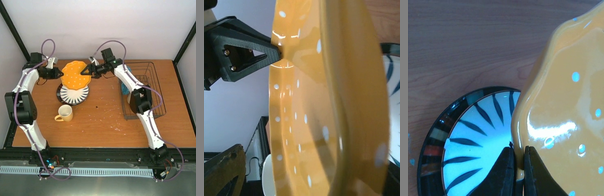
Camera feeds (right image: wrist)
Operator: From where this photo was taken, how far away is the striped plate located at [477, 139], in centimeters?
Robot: 22.7
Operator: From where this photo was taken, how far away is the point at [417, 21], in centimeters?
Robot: 25.0
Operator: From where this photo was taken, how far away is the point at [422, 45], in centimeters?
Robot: 24.5
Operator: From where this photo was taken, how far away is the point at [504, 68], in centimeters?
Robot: 29.6
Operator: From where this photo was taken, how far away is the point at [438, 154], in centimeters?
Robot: 20.3
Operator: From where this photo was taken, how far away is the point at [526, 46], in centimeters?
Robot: 32.9
